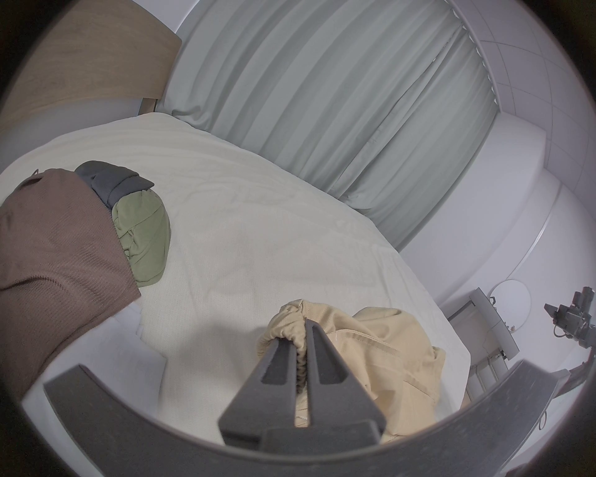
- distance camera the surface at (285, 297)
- I'd say 10.1 in.
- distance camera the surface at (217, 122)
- I'd say 31.4 in.
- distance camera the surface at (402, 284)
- I'd say 24.8 in.
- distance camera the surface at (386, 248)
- I'd say 39.3 in.
